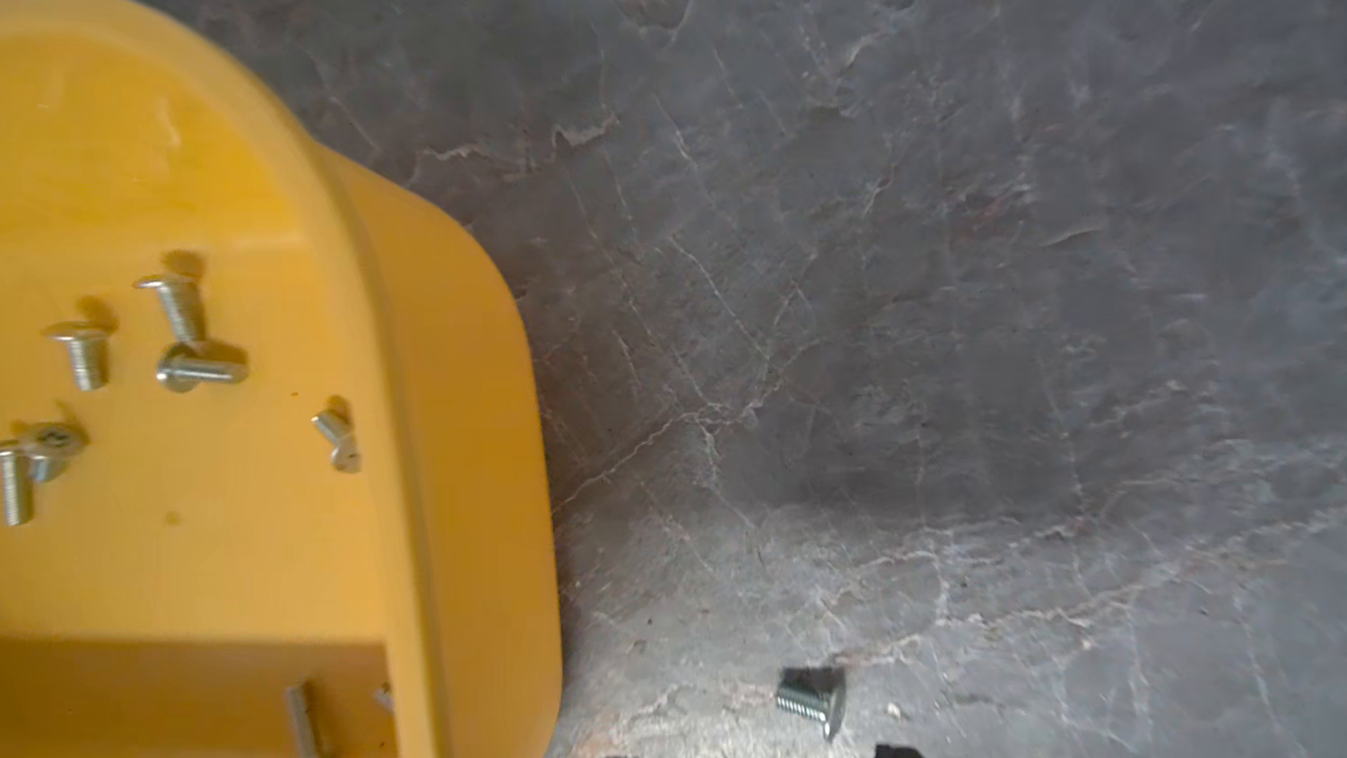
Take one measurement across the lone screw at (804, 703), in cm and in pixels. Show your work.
Actual size ≈ 1.7 cm
Opposite edges: (776, 703), (845, 703)
Size in pixels = 845 − 776 = 69 px
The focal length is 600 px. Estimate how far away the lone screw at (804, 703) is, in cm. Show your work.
Depth = focal length × actual size ÷ size in pixels = 600 × 1.7 ÷ 69 = 14.8 cm
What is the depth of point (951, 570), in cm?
13.6
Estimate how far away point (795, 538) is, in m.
0.141
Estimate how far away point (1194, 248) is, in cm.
12.0
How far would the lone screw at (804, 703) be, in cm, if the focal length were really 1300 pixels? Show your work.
Depth = focal length × actual size ÷ size in pixels = 1300 × 1.7 ÷ 69 = 32.0 cm
